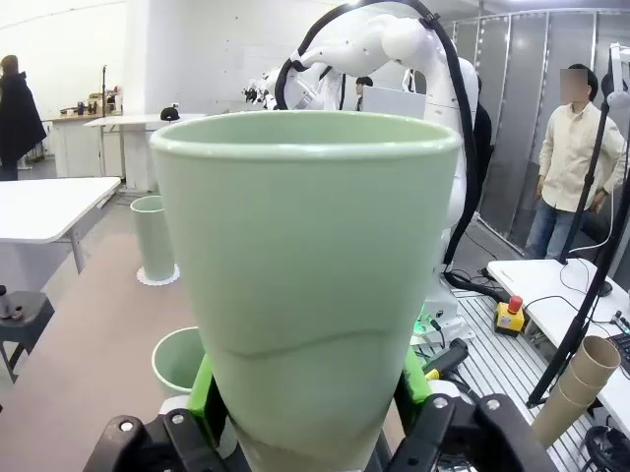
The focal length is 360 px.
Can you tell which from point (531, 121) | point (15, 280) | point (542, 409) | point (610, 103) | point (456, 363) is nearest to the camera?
point (542, 409)

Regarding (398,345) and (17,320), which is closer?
(398,345)

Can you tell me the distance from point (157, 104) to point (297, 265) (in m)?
4.35

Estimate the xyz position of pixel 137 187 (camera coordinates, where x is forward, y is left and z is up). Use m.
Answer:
(3.627, 2.003, 0.604)

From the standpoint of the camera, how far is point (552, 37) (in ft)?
8.33

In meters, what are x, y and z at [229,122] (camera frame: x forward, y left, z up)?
(0.102, 0.026, 0.036)

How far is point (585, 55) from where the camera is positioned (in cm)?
217.2

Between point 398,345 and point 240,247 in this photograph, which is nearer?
point 240,247

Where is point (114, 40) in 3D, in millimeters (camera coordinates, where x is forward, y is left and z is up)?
(3341, 2435, 2423)

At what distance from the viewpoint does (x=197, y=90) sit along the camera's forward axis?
14.646 ft

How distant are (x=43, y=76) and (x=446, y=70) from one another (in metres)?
4.94

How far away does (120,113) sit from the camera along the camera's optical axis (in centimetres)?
341.3

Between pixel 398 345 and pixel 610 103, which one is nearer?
pixel 398 345

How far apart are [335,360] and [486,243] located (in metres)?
3.86

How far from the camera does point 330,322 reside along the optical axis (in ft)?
0.23

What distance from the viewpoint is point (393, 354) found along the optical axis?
87 mm

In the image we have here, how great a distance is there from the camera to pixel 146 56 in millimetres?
3042

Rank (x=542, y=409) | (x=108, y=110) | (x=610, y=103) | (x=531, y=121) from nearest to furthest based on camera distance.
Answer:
(x=542, y=409)
(x=610, y=103)
(x=531, y=121)
(x=108, y=110)

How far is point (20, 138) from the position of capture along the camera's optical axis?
8.379ft

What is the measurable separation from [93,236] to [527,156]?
4.18 metres

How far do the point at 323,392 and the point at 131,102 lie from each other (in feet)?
13.18

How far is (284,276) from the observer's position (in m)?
0.06
